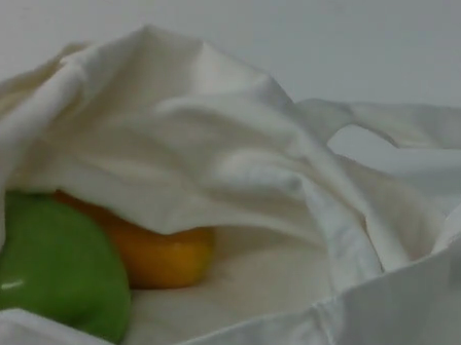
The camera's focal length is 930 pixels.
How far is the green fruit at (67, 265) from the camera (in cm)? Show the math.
True span ≈ 5.4 cm
Opposite edges: (1, 250), (127, 280)
Apparent span = √((127 - 1)² + (280 - 250)²) = 130 px
Distance = focal length · true span / apparent span = 930 · 5.4 / 130 = 38.6 cm
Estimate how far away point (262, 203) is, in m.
0.40
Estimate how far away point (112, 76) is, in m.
0.34
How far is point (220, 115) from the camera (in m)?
0.36
